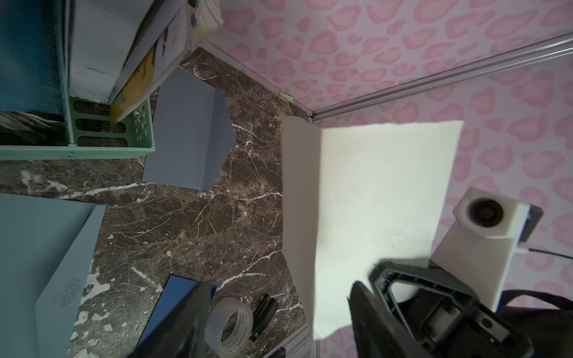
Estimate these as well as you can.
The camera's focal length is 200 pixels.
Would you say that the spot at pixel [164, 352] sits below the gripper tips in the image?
yes
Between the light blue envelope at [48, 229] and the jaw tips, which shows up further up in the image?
the light blue envelope at [48, 229]
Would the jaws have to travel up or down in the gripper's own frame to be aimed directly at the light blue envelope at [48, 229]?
down
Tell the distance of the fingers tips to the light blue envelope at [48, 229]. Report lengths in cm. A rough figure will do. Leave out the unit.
35
